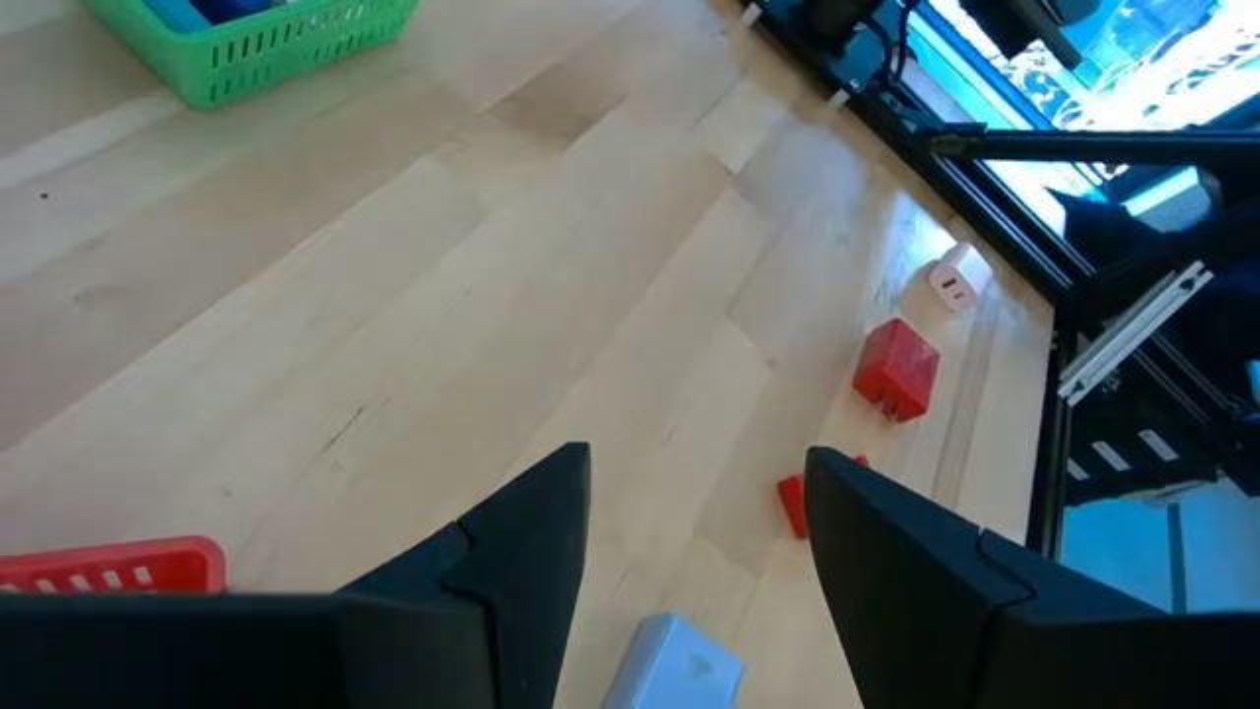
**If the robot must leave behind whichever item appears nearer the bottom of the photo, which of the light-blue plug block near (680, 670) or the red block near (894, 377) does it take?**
the red block

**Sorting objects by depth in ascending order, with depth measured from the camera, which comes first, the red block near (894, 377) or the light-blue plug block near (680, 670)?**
the light-blue plug block

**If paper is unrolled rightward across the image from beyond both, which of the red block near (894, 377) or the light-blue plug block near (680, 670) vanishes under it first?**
the light-blue plug block

